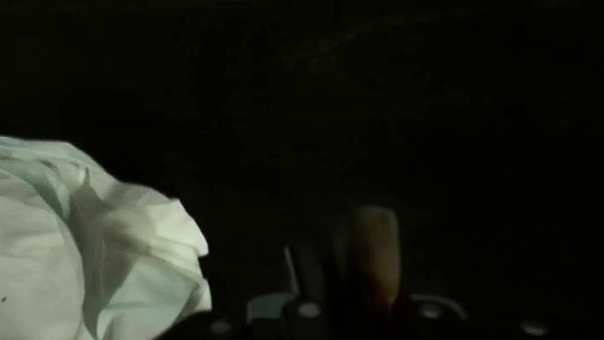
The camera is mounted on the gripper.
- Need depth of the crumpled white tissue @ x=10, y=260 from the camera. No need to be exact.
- 0.30 m
